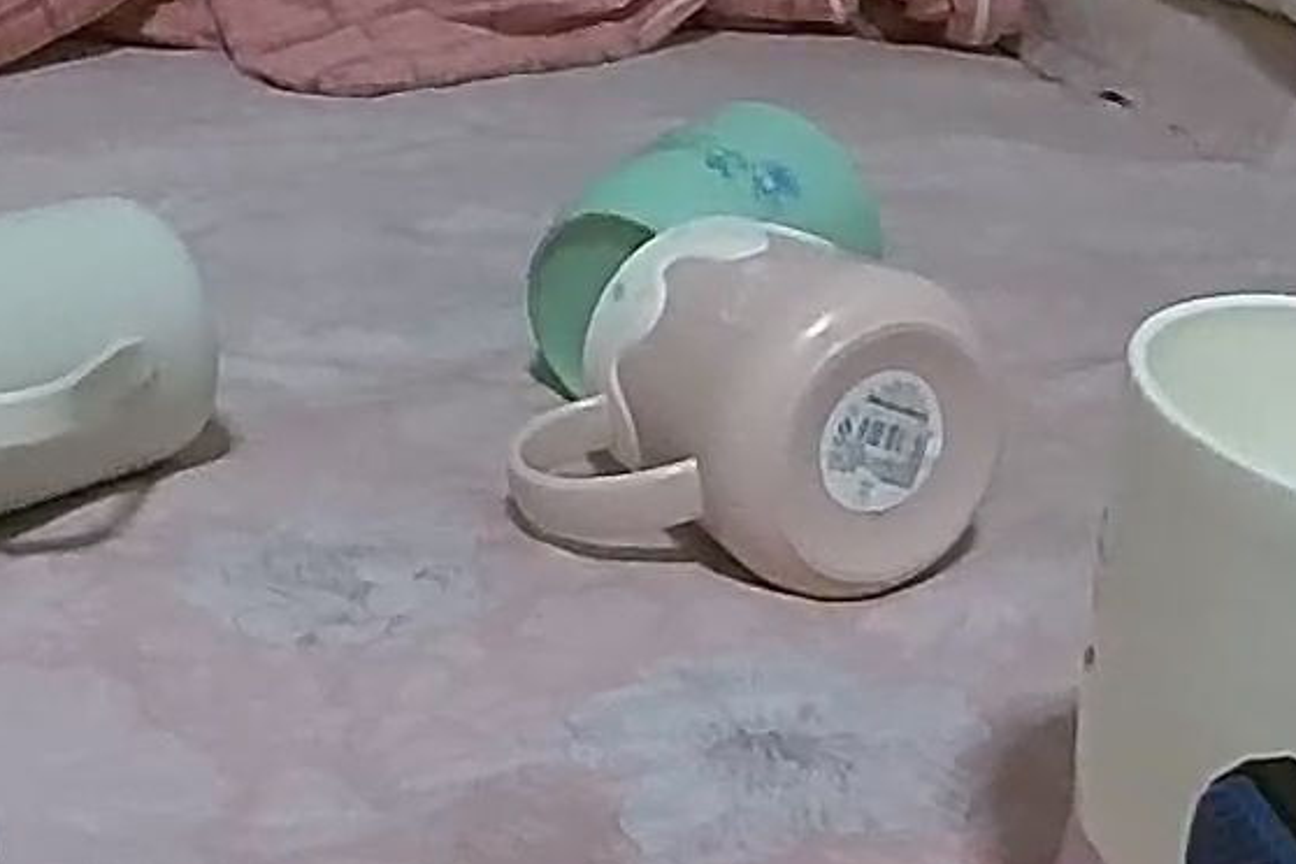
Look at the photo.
Input: For the pink mug located at (795,396) to reach the green cup located at (744,166), which vertical direction in the image does it need to move?
[A] down [B] up
Output: B
Input: Considering only width, is the pink mug located at (795,396) too wide to pass between fingers opened to 0.22 metres?
[A] Yes [B] No
Output: B
